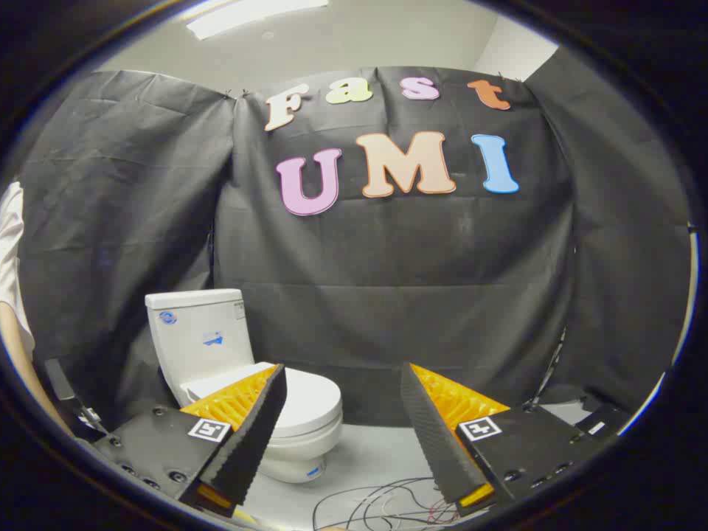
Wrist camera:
- Where in the image do you see the white ceramic toilet, and how far from the camera (in mm)?
- (226,362), 665 millimeters
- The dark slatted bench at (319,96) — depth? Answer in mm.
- Not in the image.
- What's the camera's distance to the point at (367,105)? Answer in mm.
- 808 millimeters.
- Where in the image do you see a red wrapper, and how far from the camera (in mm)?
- Red wrapper not found.
